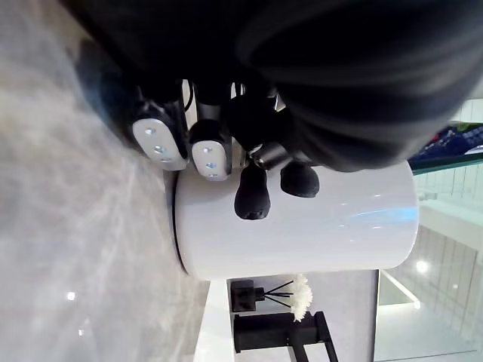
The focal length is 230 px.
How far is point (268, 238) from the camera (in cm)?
13.3
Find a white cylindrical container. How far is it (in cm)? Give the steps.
Location: (359, 224)
Opposite edges: (175, 224), (417, 217)
Span in pixels = sqrt((417 - 175)^2 + (224 - 217)^2) = 242 px
True span: about 14.0 cm
Depth = focal length * true span / span in pixels = 230 * 14.0 / 242 = 13.3 cm
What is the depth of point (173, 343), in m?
0.124
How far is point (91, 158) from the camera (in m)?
0.068
